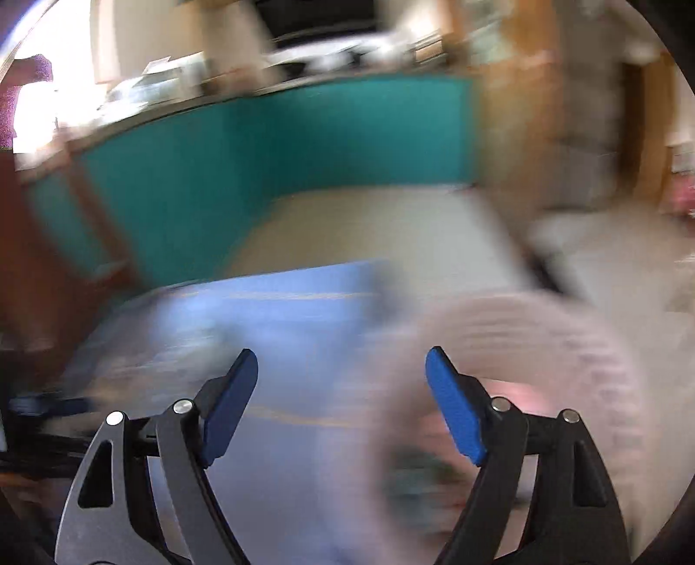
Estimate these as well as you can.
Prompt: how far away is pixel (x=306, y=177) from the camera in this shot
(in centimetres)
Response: About 166.2 centimetres.

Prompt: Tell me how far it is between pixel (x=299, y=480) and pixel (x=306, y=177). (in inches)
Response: Around 68.0 inches.

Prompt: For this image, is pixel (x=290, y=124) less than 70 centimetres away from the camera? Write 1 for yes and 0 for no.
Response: 0

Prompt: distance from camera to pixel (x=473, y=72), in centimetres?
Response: The camera is 105.8 centimetres from pixel (x=473, y=72).

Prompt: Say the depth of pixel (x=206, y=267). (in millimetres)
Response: About 1020 millimetres from the camera.

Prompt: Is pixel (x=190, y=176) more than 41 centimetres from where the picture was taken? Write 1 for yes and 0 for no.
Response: 1

